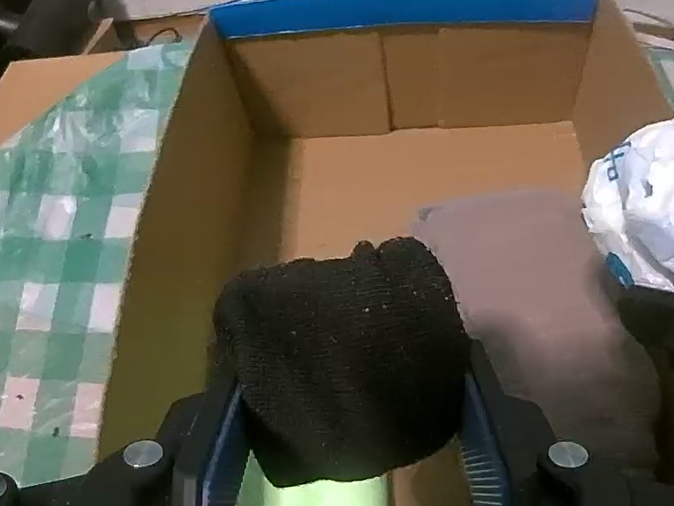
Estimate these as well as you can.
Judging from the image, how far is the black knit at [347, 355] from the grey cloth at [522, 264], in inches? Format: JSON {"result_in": 7.4}
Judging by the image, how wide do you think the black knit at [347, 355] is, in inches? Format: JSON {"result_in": 1.8}
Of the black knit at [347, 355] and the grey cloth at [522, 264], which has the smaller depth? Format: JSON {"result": "black knit"}
